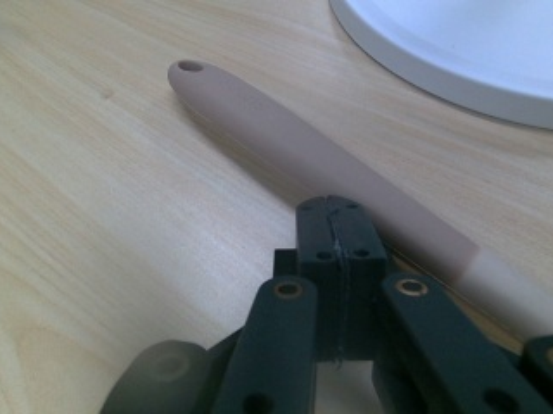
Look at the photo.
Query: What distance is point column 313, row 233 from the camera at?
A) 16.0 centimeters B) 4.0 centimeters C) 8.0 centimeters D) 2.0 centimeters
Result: C
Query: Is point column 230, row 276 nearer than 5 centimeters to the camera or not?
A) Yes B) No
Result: B
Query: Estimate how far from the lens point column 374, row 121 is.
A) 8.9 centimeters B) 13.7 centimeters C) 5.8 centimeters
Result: B
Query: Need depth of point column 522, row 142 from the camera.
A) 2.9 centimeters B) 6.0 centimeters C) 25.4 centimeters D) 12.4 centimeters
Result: D
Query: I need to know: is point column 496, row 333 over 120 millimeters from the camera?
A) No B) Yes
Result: A
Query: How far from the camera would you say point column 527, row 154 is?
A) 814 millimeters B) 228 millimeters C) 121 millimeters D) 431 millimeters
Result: C
